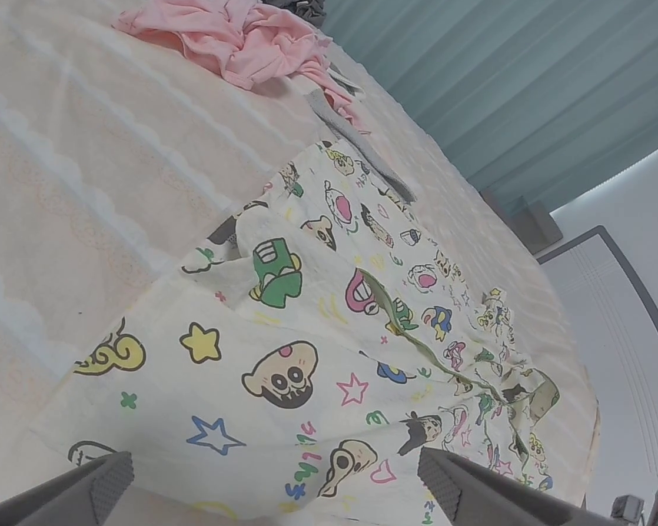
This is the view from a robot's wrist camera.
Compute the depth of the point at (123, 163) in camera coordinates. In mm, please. 171mm
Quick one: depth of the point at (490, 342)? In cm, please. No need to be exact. 43cm
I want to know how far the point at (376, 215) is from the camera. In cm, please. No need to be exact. 39cm
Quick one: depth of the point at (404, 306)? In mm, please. 300mm
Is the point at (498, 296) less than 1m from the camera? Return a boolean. true
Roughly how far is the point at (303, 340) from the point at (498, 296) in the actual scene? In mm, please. 490mm
